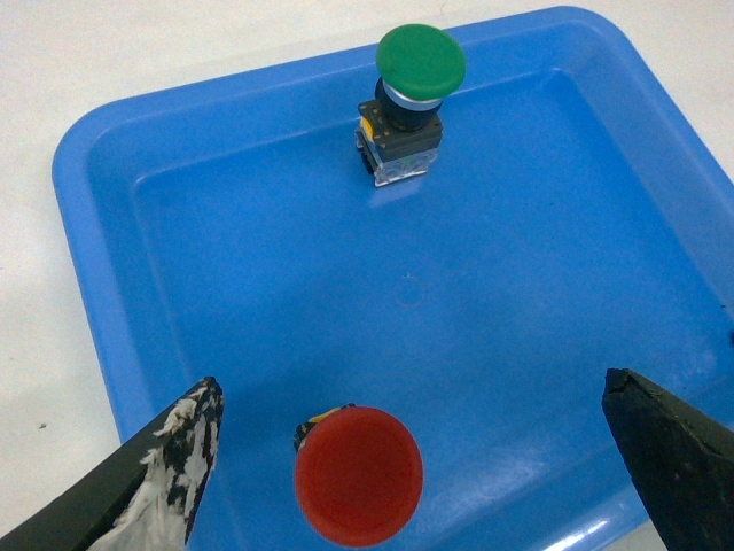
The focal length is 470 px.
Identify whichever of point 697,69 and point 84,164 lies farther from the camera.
Seen from the camera, of point 697,69 and point 84,164 the further one is point 697,69.
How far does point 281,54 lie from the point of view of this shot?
Point 281,54 has a depth from the camera of 282 mm.
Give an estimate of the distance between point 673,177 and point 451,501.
In the real scene, point 673,177 and point 451,501 are separated by 225 mm, point to point.
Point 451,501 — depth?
The z-distance from the camera to point 451,501 is 208 mm.
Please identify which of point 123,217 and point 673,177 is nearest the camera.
In the depth comparison of point 123,217 and point 673,177, the closer one is point 123,217.
